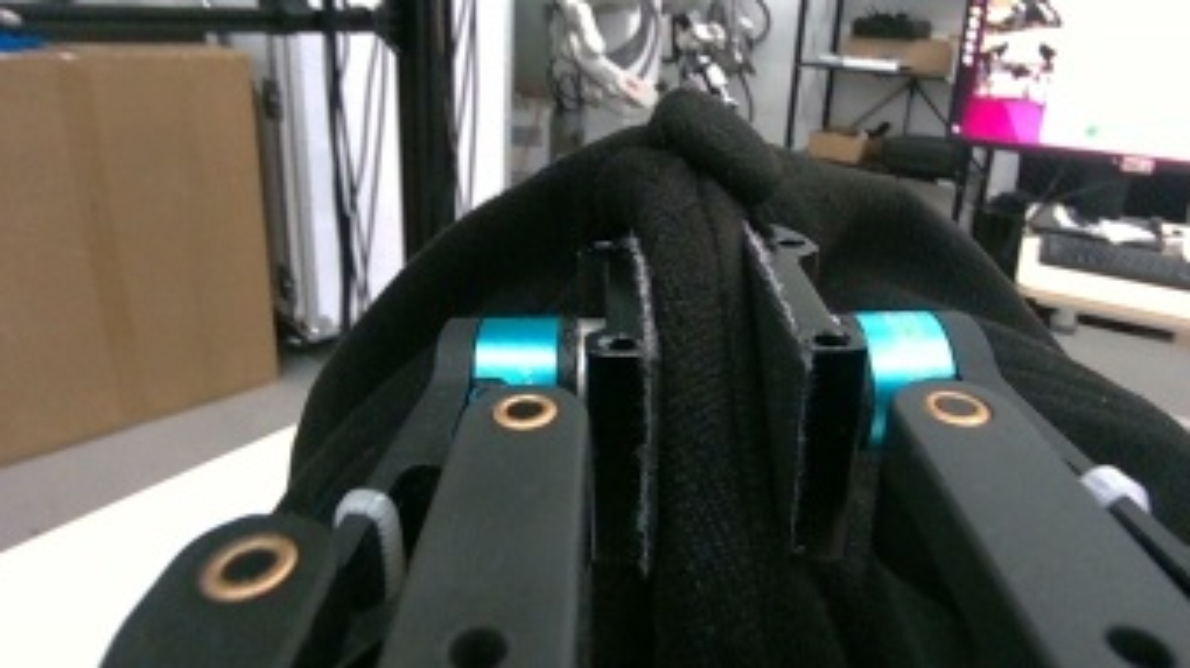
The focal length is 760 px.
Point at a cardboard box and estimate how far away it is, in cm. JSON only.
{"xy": [68, 260], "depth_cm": 162.1}
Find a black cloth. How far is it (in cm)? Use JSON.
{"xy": [740, 606], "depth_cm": 8.2}
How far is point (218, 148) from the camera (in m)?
1.785
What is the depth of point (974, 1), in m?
1.476
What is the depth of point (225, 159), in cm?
180.4
